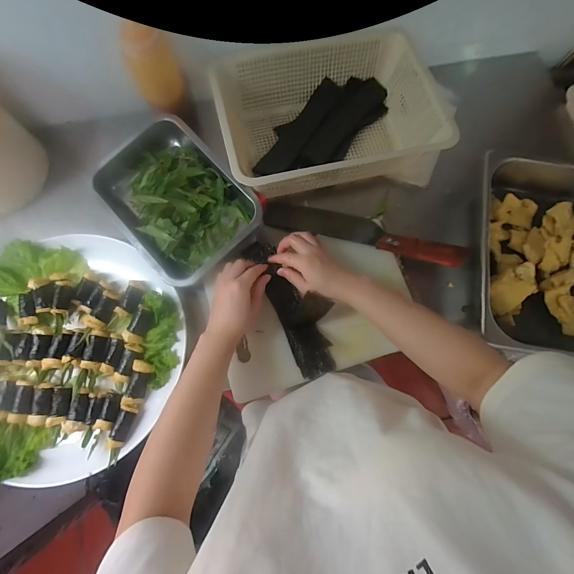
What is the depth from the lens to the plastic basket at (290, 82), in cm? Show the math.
Edges: (220, 128), (451, 104)
Actual size across the line of sight ≈ 39.4 cm
Size in the image = √((451 - 220)² + (128 - 104)²) = 232 px
Focal length ≈ 300 px
Depth = focal length · actual size / size in the image = 300 · 39.4 / 232 = 50.9 cm
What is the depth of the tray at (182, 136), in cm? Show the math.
Edges: (124, 144), (227, 258)
Actual size across the line of sight ≈ 25.9 cm
Size in the image = √((227 - 124)² + (258 - 144)²) = 154 px
Depth = focal length · actual size / size in the image = 300 · 25.9 / 154 = 50.5 cm
